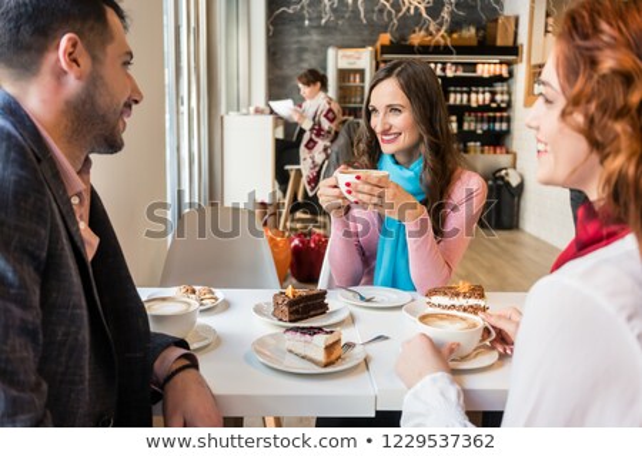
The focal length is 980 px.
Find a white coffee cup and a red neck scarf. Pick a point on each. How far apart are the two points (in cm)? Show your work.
White coffee cup: pixel (455, 329), depth: about 180.3 cm
Red neck scarf: pixel (591, 235), depth: about 139.5 cm
Offset in the image plane: about 22.2 cm
Depth offset = 180.3 - 139.5 = 40.8 cm
Straight-line distance = sqrt(offset in the image plane^2 + depth offset^2) = sqrt(22.2^2 + 40.8^2) = 46.4 cm
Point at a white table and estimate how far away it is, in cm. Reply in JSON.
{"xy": [331, 388], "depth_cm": 168.1}
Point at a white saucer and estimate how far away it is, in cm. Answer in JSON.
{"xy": [297, 364], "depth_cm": 175.3}
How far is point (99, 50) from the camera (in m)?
1.560
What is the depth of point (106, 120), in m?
1.579
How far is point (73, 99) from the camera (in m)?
1.519
